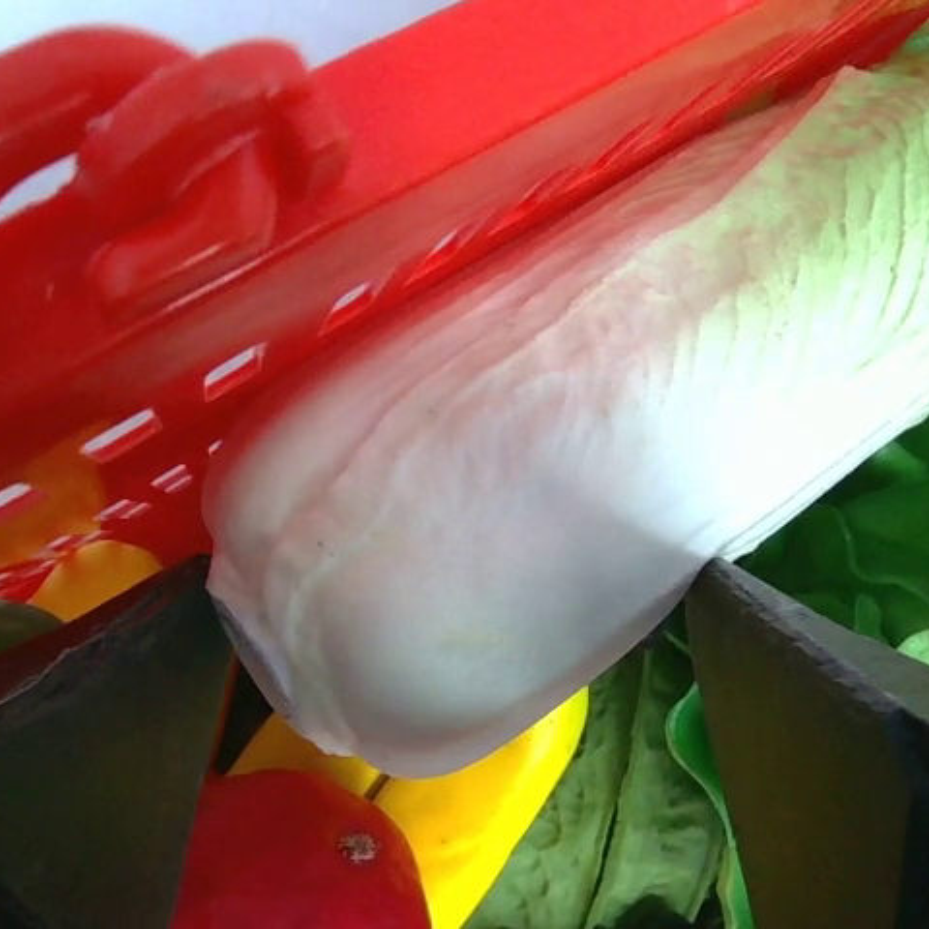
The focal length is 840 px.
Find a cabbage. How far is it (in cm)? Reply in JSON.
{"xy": [482, 488], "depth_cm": 11.6}
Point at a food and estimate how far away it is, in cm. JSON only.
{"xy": [300, 862], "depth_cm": 15.6}
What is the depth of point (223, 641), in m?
0.14
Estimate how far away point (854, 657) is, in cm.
9.6
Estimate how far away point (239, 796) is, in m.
0.16
